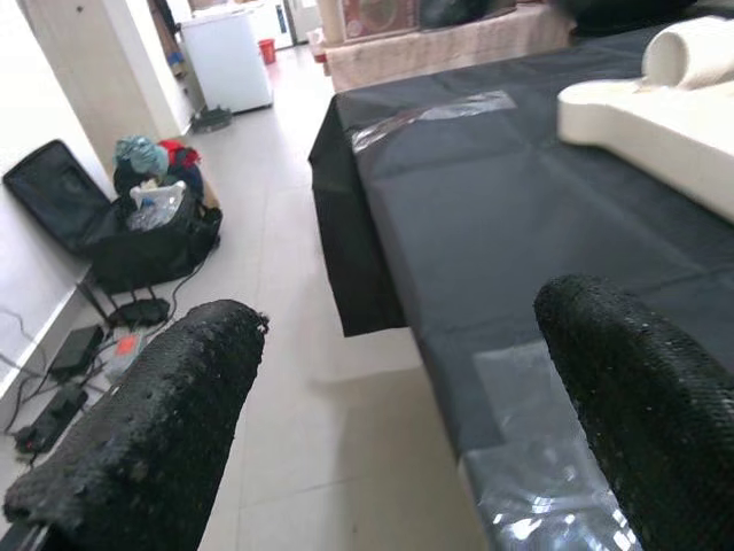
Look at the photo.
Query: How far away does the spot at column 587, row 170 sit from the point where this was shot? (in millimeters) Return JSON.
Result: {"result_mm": 356}
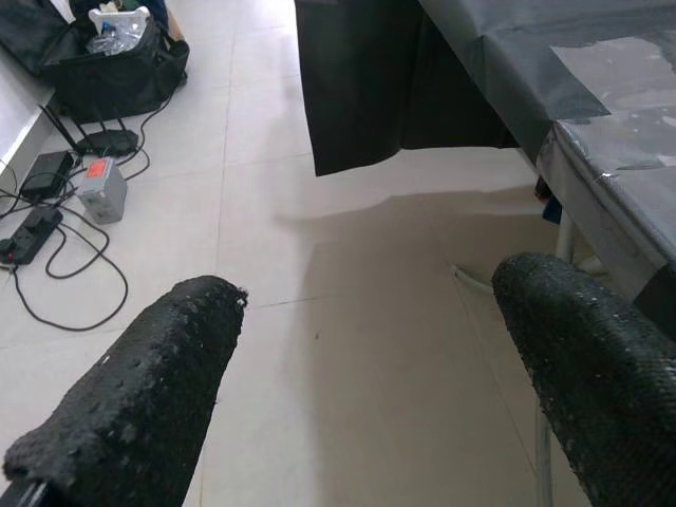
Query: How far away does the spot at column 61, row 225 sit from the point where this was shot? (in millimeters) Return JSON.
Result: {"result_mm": 1231}
